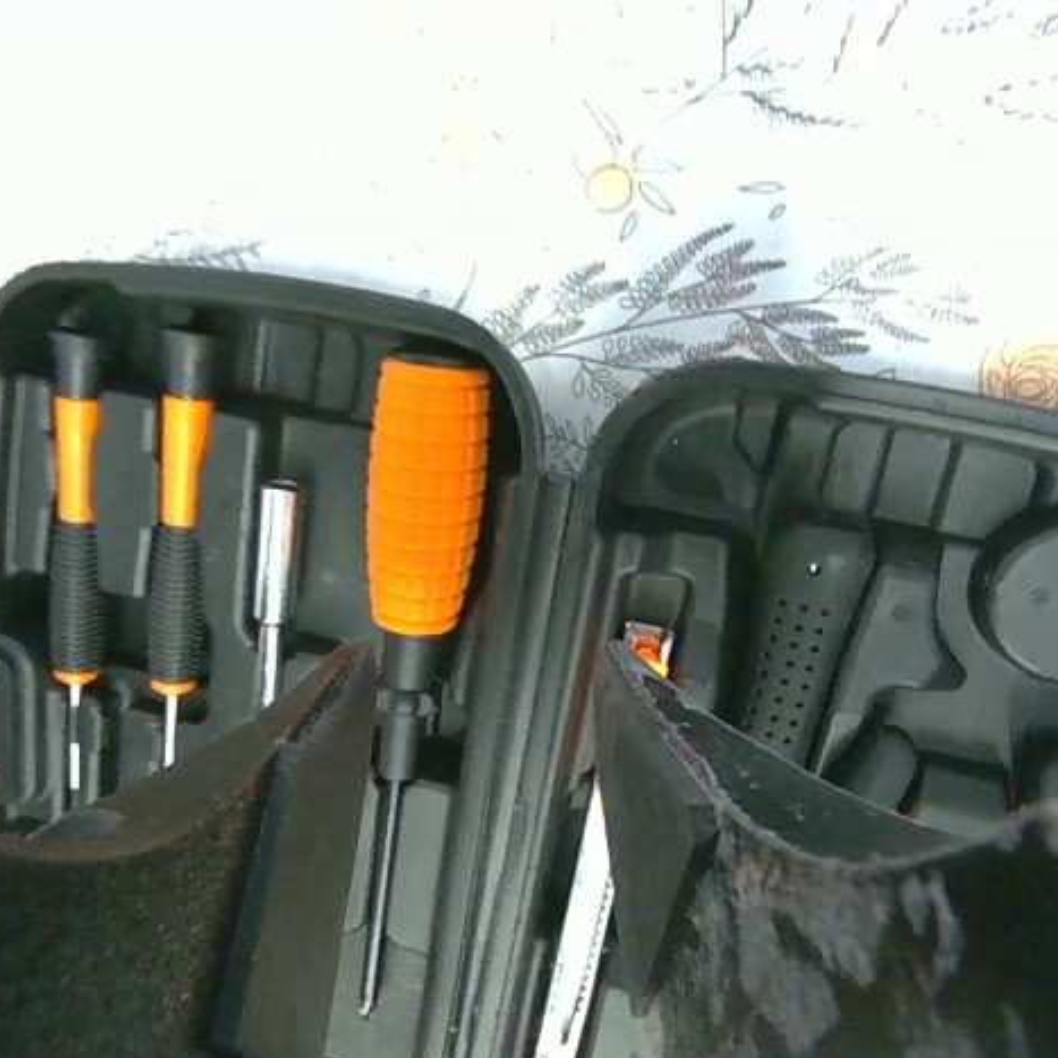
Prompt: If the fat orange handle at (x=429, y=420) stays put, which way does the thin screwdriver at (x=78, y=606) go to reach it, right or left?
Response: right

Prompt: Does the fat orange handle at (x=429, y=420) measure wider than 48 mm? Answer yes or no.
Response: no

Prompt: From what you can see on screen, is the fat orange handle at (x=429, y=420) up or down from the thin screwdriver at (x=78, y=606)?
Response: up

